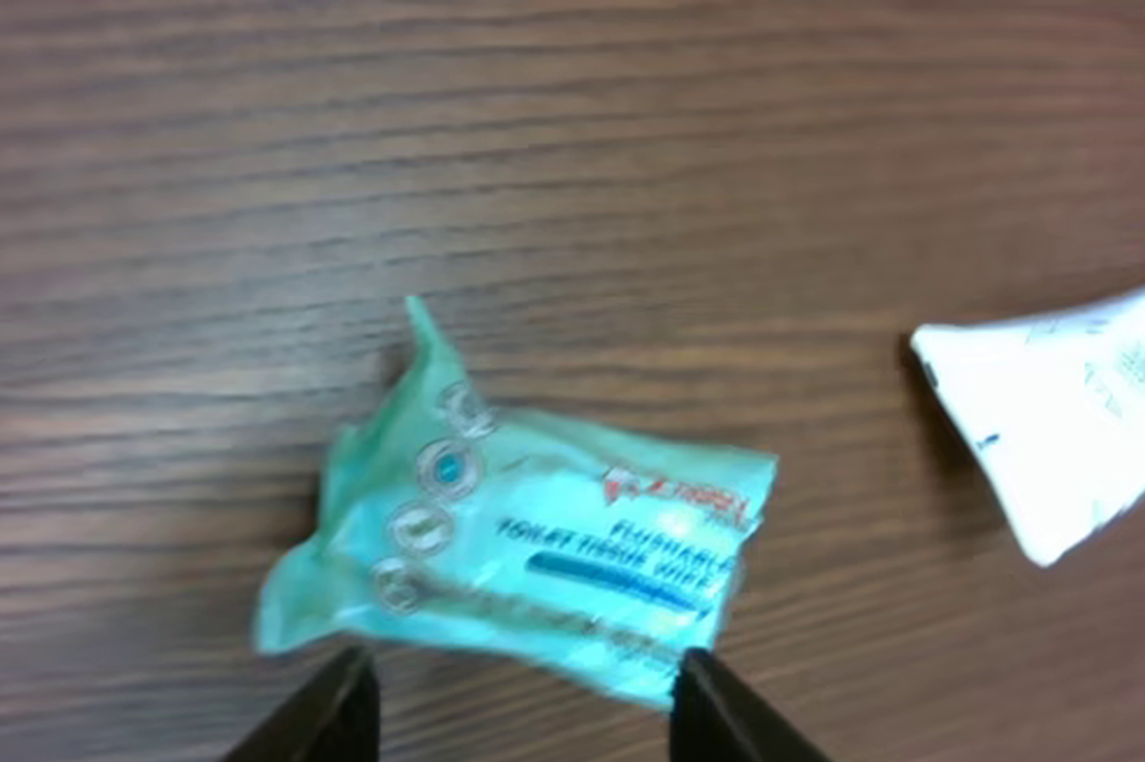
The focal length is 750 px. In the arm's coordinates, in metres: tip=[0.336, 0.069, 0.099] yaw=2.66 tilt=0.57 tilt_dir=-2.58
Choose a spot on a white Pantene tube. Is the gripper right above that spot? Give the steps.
White Pantene tube: pixel (1097, 394)
Spot straight below the gripper: (397, 565)
Error right in the picture ~ 0.218 m
Error up in the picture ~ 0.050 m
Picture right, in the arm's axes = (cos(yaw), sin(yaw)) = (cos(2.66), sin(2.66)) = (-0.886, 0.463)
Picture up, in the arm's axes = (-sin(yaw), cos(yaw)) = (-0.463, -0.886)
Move = error right * picture right + error up * picture up = 0.218 * (-0.886, 0.463) + 0.050 * (-0.463, -0.886) = (-0.216, 0.057) m
New position = tip + move = (0.336, 0.069) + (-0.216, 0.057) = (0.120, 0.126) m
Distance to move = sqrt((-0.216)**2 + 0.057**2) = 0.223 m
Lined up (within 0.02 m)? 0.223 >= 0.02, so no
